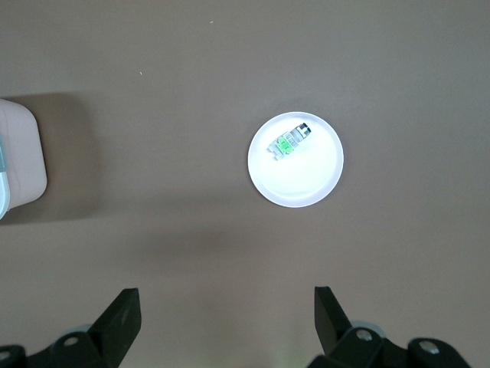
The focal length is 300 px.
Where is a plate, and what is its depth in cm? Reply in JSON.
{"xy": [298, 180], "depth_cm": 59.1}
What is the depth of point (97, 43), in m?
0.569
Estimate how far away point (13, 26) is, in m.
0.569
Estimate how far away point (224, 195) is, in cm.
60.3
